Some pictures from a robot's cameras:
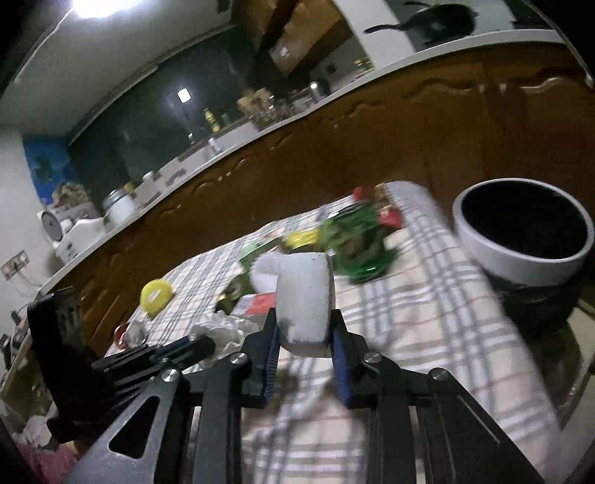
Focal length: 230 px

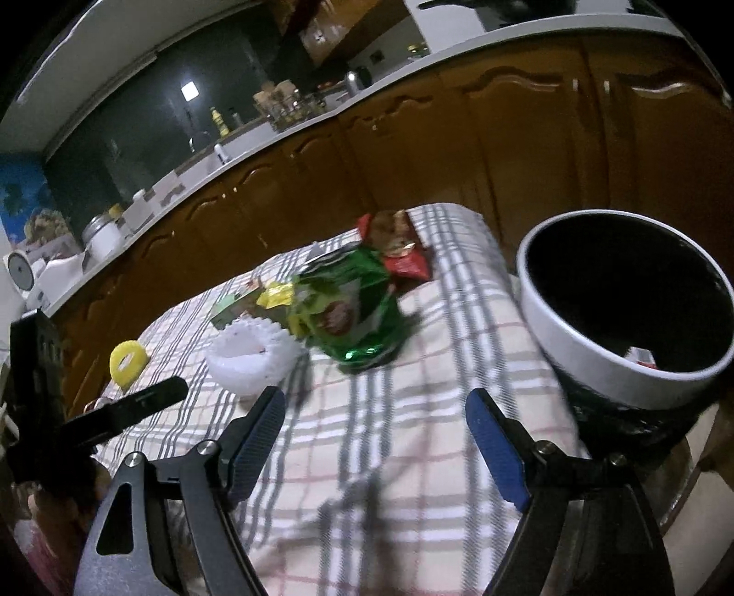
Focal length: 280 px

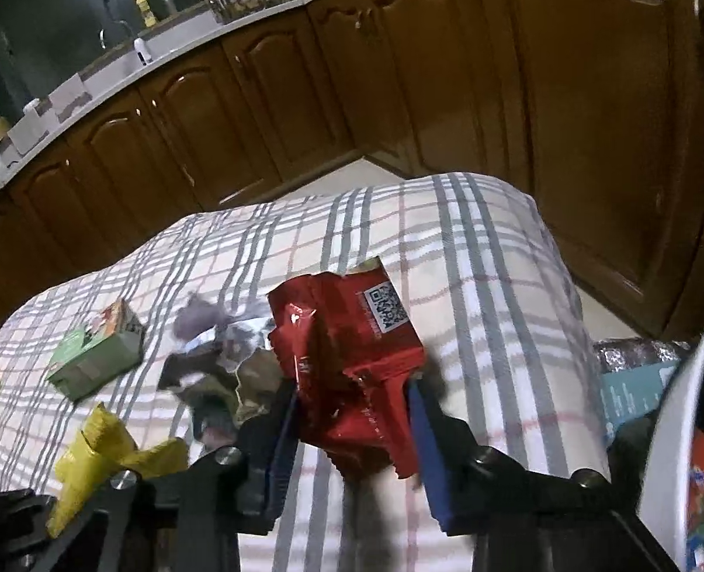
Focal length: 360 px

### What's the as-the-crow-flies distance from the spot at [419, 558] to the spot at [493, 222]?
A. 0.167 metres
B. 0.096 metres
A

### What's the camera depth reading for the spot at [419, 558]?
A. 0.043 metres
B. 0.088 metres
B

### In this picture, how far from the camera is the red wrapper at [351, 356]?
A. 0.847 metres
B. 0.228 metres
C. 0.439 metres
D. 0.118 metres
D

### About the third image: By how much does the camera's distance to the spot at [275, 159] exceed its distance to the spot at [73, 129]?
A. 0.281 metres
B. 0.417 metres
B

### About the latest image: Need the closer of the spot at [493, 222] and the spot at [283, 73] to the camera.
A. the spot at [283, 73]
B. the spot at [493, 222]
B

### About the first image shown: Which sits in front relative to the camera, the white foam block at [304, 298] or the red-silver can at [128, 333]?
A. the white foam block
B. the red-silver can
A

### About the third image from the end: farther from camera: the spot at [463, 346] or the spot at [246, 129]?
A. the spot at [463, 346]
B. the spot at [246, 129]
B

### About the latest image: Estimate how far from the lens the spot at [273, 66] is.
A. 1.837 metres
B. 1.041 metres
B

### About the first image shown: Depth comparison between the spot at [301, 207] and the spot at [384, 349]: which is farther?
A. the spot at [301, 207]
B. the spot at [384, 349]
A

